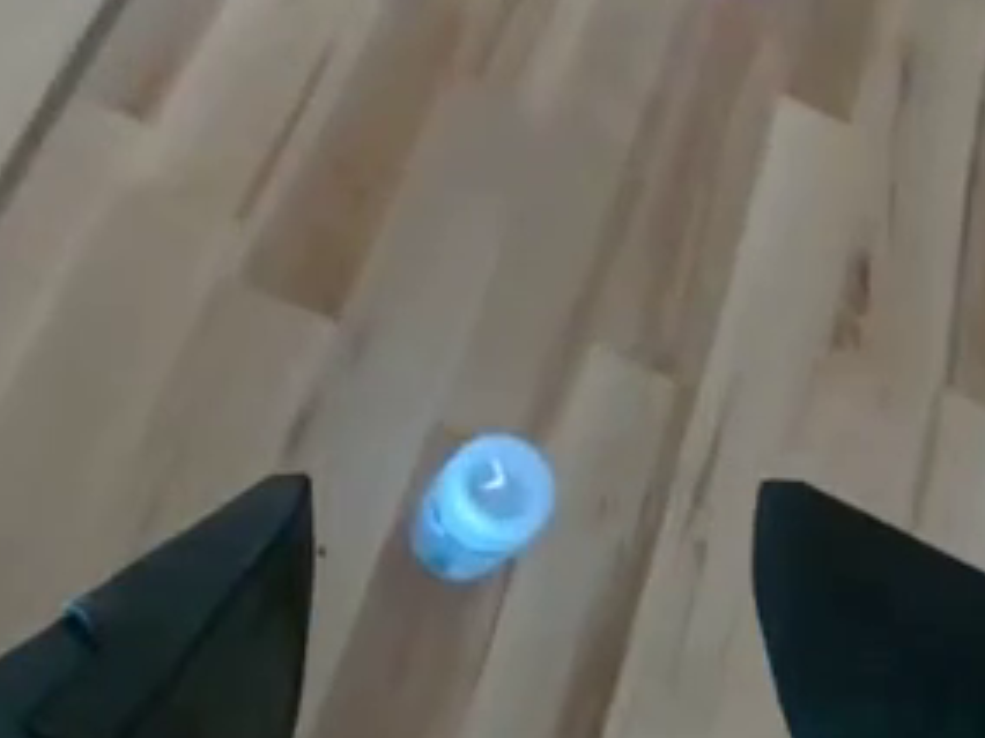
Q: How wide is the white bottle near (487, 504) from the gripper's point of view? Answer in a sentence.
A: Measured across, the white bottle near (487, 504) comes to 0.034 m.
